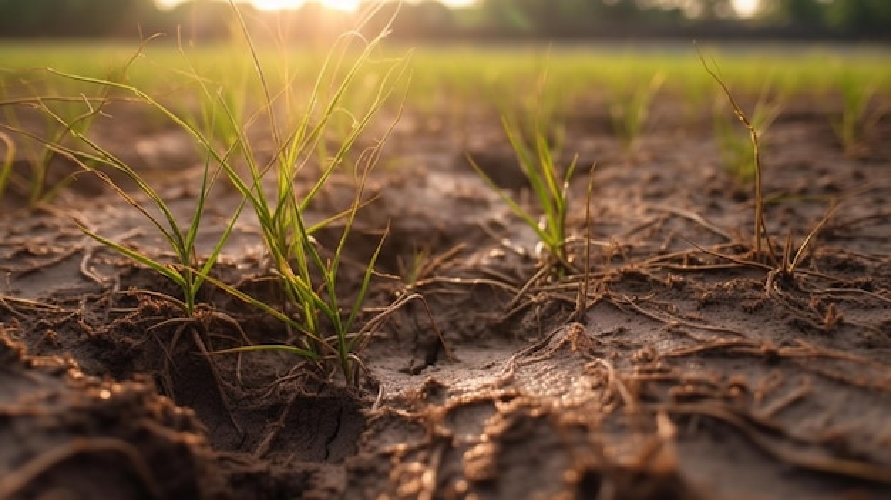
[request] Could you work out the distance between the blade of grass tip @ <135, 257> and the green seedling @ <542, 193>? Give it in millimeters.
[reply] 260
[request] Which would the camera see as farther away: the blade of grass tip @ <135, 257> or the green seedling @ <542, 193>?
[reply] green seedling
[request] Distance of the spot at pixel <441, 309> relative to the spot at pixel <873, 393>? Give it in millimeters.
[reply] 277
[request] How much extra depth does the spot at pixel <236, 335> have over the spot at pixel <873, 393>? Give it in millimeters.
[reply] 117
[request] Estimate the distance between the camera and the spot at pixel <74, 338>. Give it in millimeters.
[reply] 487
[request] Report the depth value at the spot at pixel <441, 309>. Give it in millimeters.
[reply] 595
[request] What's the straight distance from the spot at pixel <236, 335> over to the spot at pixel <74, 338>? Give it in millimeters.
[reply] 91
